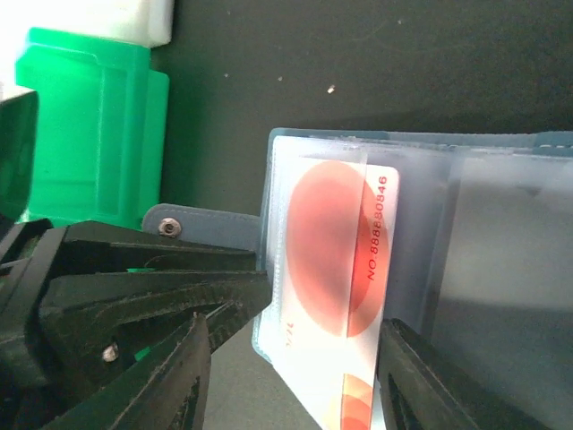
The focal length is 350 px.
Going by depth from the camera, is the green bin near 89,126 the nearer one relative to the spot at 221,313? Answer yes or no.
No.

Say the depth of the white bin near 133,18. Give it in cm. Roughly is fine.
That's 20 cm.

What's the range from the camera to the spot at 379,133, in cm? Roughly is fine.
Depth: 11 cm.

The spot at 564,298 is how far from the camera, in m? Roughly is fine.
The spot at 564,298 sits about 0.07 m away.

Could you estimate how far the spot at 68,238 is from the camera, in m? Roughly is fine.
Maybe 0.14 m.

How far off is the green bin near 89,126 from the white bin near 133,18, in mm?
roughly 177 mm

